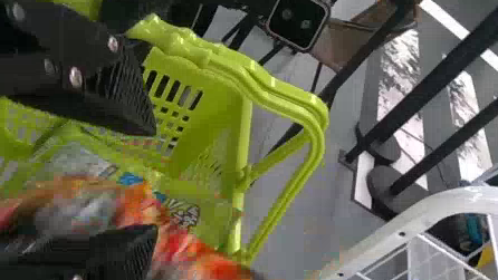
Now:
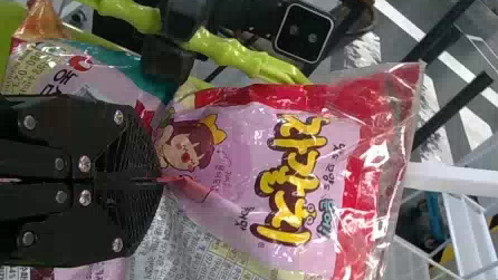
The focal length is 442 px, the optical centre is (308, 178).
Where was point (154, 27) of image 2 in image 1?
moved
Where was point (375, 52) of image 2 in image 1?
[413, 48]
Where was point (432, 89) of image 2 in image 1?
[471, 86]
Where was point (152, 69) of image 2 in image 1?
moved
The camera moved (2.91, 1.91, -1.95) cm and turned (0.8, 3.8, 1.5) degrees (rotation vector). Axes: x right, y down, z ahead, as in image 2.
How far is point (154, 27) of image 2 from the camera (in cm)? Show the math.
In image 1: it moved, so can't triangulate
Estimated depth: about 20.1 cm
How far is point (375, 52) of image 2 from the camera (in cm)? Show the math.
In image 1: (413, 48)
Lens distortion: small
Corrected for the turn = (413, 48) rotated by (-0.8, -3.8, -1.5) degrees = (379, 54)
Shift in x = 379 - 375 = 4 px, too small to triangulate
Estimated depth: about 382.8 cm
